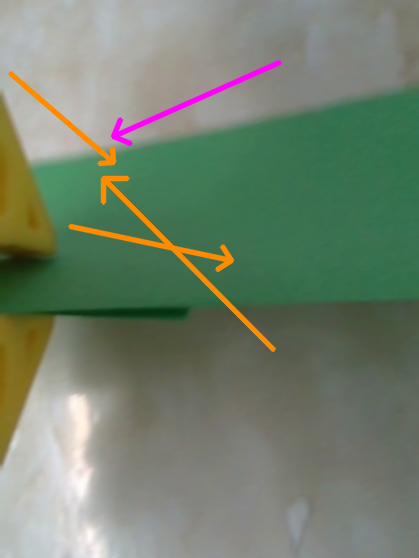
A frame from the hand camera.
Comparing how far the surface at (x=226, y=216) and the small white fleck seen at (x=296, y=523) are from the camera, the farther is the surface at (x=226, y=216).
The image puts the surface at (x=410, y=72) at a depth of 14 cm.
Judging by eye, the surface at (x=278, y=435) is 11 cm from the camera.
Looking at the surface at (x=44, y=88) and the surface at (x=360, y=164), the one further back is the surface at (x=44, y=88).
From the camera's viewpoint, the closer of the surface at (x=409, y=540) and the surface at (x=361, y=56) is the surface at (x=409, y=540).
